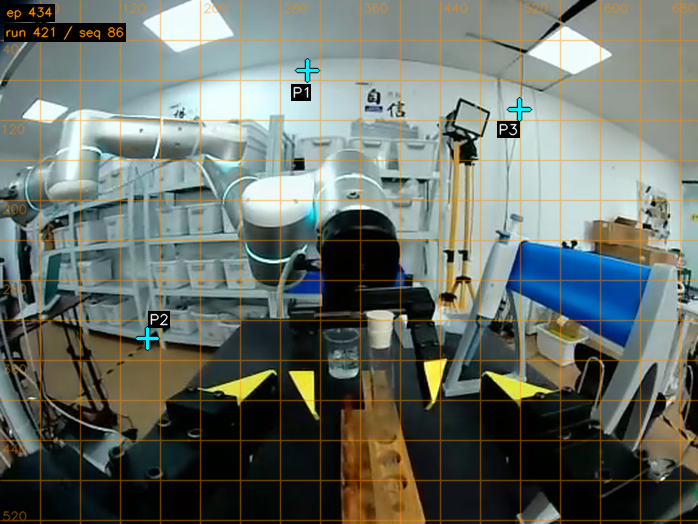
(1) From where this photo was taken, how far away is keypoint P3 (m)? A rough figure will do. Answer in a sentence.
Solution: In this image, the depth of keypoint P3 is roughly 2.2 m.
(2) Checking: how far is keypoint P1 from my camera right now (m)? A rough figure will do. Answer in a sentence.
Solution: Keypoint P1 is at a depth of 2.2 m.
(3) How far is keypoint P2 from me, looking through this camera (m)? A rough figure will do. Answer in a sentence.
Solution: Seen from the camera, keypoint P2 lies at a depth of 2.1 m.
